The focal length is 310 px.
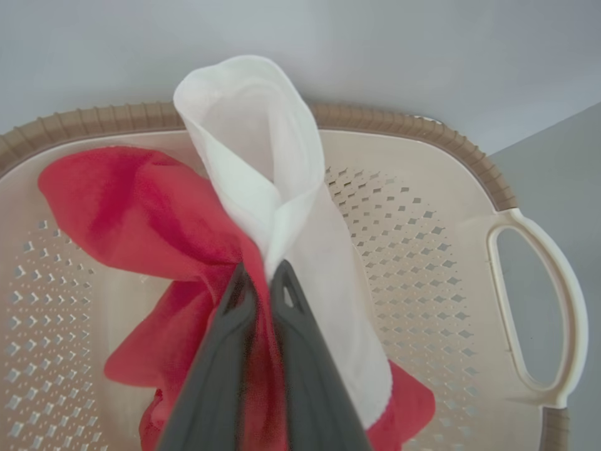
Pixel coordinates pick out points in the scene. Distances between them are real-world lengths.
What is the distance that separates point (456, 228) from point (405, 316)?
0.253 feet

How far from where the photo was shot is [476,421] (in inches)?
7.47

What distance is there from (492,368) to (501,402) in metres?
0.018

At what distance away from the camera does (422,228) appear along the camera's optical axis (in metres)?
0.209

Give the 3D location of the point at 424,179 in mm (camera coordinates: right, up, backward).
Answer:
(74, 28, -192)

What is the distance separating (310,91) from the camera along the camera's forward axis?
154mm

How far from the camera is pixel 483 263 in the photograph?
0.186m

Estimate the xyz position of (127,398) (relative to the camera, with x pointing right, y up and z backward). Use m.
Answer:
(-0.134, -0.136, -0.222)

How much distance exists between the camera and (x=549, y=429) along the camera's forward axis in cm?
16.0

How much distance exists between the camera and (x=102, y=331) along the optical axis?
0.220 m

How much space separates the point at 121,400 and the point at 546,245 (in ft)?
0.949

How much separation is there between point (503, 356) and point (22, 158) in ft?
0.876

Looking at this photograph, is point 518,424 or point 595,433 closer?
point 518,424

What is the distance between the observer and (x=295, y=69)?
13.5cm

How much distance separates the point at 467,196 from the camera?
181 millimetres

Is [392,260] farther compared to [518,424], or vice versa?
[392,260]

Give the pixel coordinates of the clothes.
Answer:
[138, 213]

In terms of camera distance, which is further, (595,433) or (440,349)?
(595,433)
